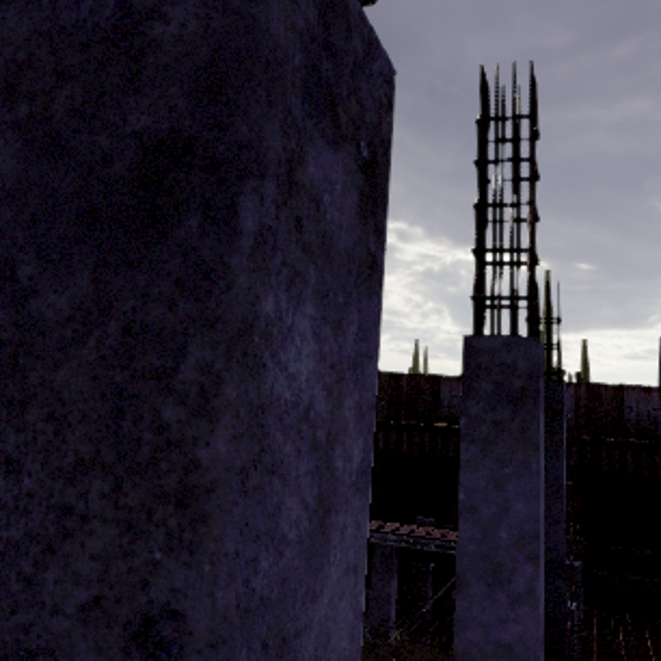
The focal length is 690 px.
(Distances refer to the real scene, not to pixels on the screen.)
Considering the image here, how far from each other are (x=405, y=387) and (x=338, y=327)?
32769mm

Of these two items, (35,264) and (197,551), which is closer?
(197,551)

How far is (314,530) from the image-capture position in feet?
3.51

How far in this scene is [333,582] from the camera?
116 cm

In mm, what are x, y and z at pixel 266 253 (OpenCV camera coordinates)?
(-81, -102, 877)

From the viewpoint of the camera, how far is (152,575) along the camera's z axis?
785mm

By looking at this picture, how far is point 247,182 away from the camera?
82cm

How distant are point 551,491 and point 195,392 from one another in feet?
32.9

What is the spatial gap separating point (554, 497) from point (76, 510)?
1003 centimetres

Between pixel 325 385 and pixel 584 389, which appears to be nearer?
pixel 325 385

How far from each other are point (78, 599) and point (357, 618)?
1.97 ft

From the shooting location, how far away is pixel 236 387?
0.82 metres

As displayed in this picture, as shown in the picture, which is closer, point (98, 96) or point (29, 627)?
point (29, 627)

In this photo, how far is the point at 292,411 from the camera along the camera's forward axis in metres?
0.98

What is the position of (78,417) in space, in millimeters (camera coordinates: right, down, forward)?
(-298, 98, 848)

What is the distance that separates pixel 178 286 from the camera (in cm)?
83

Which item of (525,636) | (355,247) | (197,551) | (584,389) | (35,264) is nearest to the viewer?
(197,551)

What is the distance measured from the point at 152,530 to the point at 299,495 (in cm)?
26

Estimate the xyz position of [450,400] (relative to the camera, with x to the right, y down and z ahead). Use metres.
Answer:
(5.59, 3.05, 32.81)

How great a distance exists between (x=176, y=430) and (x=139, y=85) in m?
0.46

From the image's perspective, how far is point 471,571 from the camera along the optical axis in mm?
5487

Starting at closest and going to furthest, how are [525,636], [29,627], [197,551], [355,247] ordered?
[197,551]
[29,627]
[355,247]
[525,636]

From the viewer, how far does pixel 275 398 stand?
922 mm
